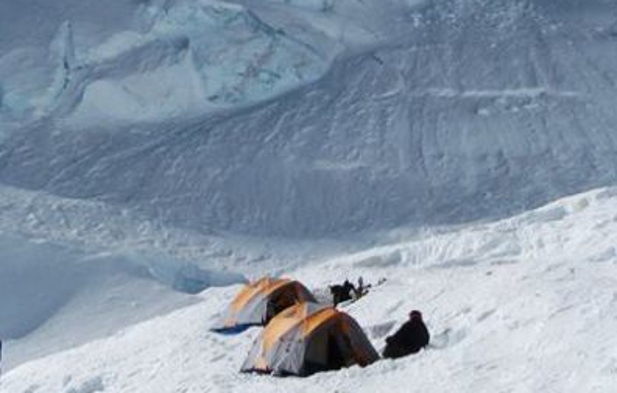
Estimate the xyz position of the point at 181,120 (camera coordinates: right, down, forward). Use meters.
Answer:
(-4.44, -2.66, 43.65)

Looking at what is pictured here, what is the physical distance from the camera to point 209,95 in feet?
145

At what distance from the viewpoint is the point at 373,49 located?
47134 millimetres

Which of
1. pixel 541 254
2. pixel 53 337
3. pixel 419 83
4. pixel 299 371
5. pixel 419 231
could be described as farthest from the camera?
pixel 419 83

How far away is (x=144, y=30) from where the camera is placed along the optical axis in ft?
149

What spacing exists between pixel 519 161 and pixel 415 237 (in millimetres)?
6104

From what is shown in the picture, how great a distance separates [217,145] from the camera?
1655 inches

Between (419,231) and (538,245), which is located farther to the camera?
(419,231)

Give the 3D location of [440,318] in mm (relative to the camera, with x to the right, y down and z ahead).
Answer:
(1767, 1633, 16729)

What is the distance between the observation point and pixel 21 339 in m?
30.5

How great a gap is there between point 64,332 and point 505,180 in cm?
1641

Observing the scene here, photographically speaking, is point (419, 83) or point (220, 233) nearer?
point (220, 233)

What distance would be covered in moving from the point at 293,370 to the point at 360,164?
81.8ft

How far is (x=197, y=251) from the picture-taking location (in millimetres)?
36614

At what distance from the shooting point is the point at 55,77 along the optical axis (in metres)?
43.4

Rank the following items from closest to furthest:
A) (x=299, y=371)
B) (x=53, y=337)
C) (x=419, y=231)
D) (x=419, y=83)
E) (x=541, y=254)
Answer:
(x=299, y=371)
(x=541, y=254)
(x=53, y=337)
(x=419, y=231)
(x=419, y=83)

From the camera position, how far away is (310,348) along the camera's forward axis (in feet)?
53.9

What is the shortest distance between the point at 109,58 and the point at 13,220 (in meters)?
9.34

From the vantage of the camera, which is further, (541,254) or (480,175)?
(480,175)

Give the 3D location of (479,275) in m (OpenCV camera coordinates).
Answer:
(2.54, 1.17, 18.48)

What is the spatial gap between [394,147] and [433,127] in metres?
1.90

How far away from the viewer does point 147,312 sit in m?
31.1

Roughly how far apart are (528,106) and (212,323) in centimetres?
2521
